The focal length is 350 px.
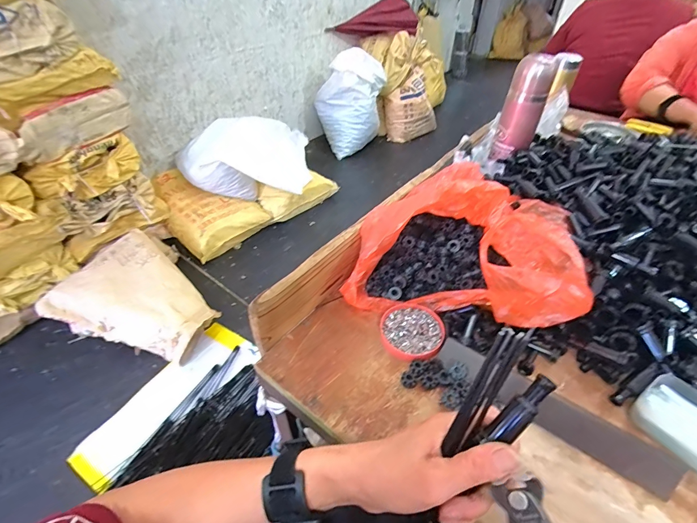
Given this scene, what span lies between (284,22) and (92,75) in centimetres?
111.2

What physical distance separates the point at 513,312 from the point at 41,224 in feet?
5.435

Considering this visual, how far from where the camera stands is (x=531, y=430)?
379 mm

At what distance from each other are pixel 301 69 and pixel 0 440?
2355 millimetres

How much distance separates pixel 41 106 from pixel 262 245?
1.026 meters

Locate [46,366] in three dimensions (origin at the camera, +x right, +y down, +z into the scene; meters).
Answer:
(-1.144, 0.398, 1.326)

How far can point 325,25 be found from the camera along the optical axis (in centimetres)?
224.6

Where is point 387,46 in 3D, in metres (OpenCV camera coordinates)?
(0.275, -1.495, 2.438)

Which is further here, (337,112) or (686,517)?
(337,112)

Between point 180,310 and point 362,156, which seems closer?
point 180,310

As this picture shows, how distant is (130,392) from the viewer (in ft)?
4.040

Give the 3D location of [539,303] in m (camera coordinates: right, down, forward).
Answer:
(0.227, 0.050, 0.417)

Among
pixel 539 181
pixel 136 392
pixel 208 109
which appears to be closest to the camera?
pixel 539 181

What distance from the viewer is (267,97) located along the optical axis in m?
2.274

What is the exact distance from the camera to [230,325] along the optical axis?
153.7 centimetres

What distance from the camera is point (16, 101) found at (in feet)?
4.254

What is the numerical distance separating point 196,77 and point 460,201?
1831mm

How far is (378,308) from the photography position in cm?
48.5

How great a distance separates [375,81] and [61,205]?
1.815 metres

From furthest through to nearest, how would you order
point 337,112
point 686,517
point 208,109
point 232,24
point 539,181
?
point 337,112 → point 208,109 → point 232,24 → point 539,181 → point 686,517

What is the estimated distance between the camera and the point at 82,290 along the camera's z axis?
4.533 feet

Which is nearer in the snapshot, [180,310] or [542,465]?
[542,465]

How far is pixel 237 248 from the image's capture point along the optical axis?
72.07 inches
